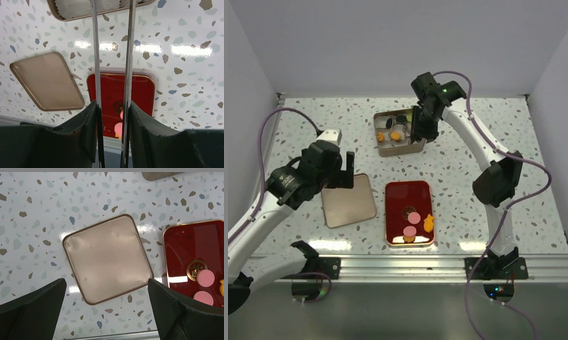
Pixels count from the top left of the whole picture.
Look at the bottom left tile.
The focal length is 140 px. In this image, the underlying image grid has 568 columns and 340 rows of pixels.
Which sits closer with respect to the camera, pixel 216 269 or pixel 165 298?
pixel 165 298

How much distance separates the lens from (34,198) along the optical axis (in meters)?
0.351

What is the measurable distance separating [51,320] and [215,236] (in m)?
0.408

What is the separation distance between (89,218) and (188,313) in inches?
12.70

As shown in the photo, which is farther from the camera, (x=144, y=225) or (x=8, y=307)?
(x=144, y=225)

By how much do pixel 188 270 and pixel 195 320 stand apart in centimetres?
33.3

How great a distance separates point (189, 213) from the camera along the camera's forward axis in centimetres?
35.5

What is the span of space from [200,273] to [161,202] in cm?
20.5

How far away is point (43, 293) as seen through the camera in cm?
10.1

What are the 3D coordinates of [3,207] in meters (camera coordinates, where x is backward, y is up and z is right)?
(-0.352, 0.119, -0.268)

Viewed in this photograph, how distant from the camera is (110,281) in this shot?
357mm

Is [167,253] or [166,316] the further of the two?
[167,253]

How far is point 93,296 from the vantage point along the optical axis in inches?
14.10

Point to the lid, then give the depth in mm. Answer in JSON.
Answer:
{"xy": [104, 260], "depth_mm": 355}

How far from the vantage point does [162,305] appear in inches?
4.13

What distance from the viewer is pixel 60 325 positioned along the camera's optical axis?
0.361 meters

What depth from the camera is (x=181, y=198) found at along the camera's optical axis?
354mm

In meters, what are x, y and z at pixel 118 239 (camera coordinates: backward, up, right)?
(-0.354, 0.042, 0.016)
